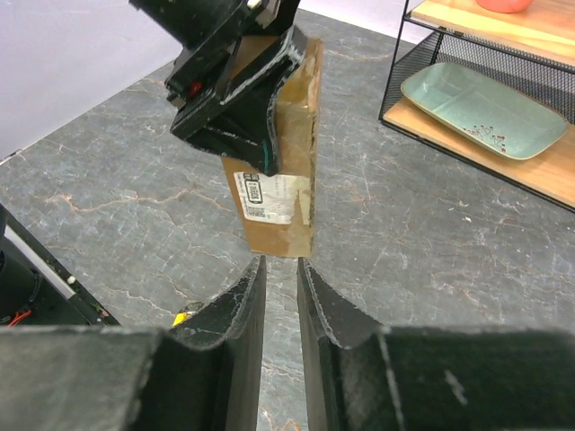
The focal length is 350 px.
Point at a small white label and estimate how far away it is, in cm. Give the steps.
Pixel: (266, 197)
Endpoints: (239, 197), (294, 200)
Apparent size = √((294 - 239)² + (200 - 197)²) = 55 px
Physical size ≈ 4.9 cm
Depth = focal length · physical size / apparent size = 350 · 4.9 / 55 = 31.2 cm
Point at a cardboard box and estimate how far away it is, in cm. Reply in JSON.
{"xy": [278, 224], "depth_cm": 34.9}
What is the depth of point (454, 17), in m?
0.403
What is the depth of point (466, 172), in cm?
48.2
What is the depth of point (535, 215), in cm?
43.6
